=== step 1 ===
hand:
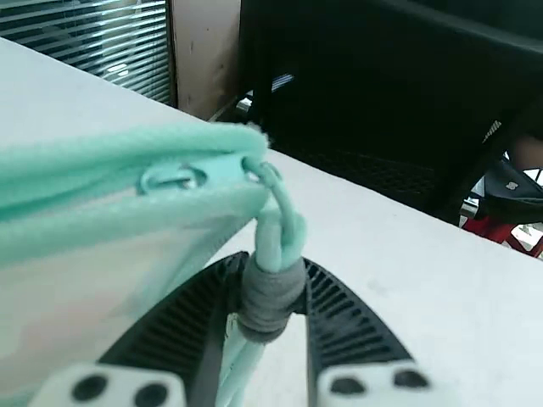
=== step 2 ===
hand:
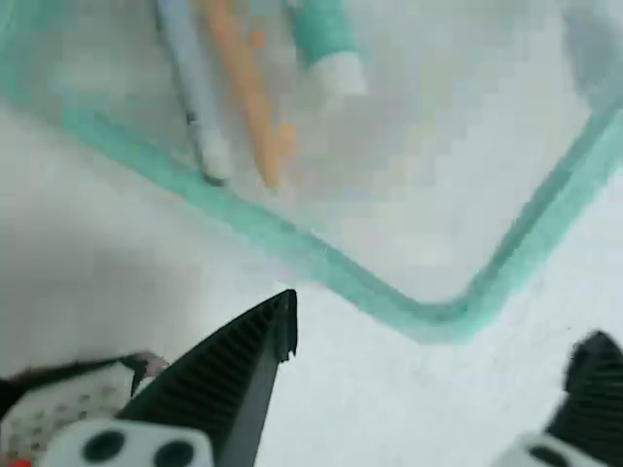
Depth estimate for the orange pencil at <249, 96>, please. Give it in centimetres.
19.0
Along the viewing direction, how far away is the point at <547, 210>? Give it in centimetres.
21.8
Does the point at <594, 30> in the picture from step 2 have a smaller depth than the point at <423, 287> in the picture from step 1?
Yes
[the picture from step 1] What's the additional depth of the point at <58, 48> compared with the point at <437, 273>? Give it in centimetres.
47.6
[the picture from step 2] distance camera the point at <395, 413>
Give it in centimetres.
23.0
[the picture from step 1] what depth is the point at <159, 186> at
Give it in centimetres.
10.5
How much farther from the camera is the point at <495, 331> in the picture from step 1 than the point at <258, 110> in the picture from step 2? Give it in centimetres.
14.0
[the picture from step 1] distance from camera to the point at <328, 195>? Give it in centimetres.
43.2
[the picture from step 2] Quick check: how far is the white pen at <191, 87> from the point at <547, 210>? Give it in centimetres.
17.7
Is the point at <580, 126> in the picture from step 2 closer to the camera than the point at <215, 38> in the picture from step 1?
Yes
